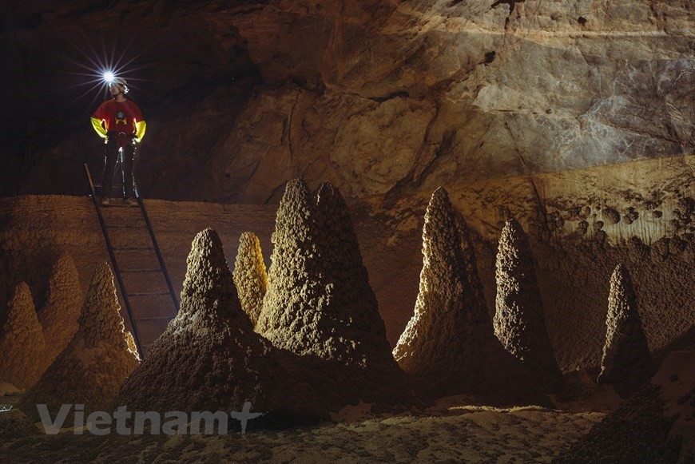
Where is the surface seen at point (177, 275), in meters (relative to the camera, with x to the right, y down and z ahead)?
(-2.48, 0.63, 10.72)

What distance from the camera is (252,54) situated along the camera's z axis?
1230 cm

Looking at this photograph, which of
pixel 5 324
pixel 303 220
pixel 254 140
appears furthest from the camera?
pixel 254 140

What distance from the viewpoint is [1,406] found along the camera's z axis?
7.37 m

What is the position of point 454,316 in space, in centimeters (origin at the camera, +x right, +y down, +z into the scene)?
(110, 87, 749)

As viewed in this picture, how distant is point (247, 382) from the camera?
5.52m

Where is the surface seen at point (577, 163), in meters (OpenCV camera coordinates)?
(3.59, -1.07, 11.42)

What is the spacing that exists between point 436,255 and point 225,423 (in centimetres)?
327

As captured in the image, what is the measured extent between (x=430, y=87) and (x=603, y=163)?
2936 mm

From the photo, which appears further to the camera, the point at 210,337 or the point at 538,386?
the point at 538,386

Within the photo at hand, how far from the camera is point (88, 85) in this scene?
49.7 feet

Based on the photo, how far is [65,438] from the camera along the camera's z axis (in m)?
5.20

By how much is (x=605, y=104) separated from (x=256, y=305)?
600 cm

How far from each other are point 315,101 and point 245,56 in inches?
80.3

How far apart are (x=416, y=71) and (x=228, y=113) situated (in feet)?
13.6

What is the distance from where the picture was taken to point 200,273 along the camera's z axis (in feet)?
20.0

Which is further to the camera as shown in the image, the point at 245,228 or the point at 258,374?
the point at 245,228

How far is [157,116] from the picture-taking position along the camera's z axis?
48.7ft

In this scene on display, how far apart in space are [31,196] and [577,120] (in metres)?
7.91

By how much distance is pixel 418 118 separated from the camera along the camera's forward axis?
12.3 m

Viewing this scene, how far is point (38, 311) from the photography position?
9.47m

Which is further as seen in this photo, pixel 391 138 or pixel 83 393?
pixel 391 138

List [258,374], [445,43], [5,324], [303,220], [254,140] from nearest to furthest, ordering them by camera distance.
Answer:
[258,374], [303,220], [5,324], [445,43], [254,140]
